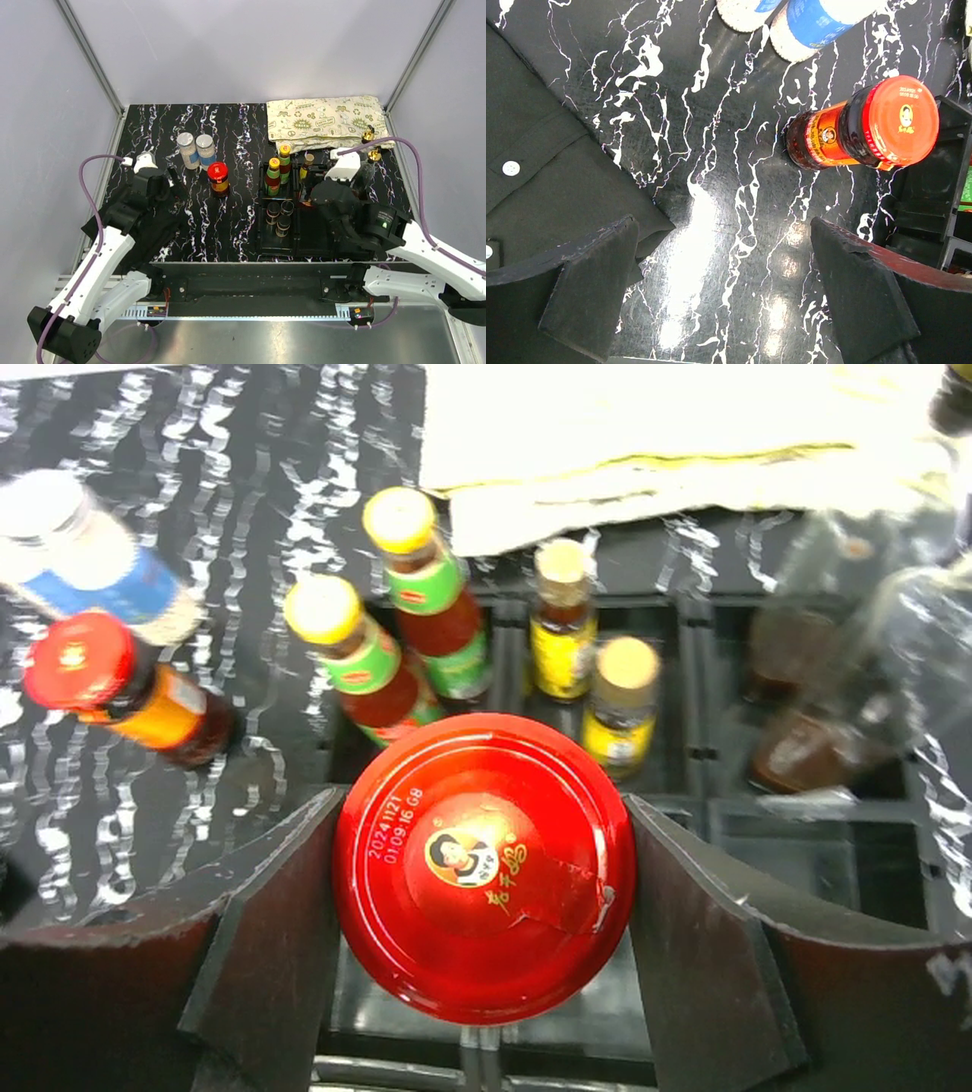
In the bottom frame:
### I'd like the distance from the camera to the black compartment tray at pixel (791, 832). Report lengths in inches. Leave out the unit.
15.7

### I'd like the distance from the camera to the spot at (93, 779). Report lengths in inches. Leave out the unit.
19.1

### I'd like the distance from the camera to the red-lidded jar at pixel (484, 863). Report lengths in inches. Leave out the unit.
4.5

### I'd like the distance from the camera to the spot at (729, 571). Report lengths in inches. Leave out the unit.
18.9

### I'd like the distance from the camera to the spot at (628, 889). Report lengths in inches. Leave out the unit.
4.7

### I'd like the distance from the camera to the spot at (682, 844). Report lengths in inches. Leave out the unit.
4.2

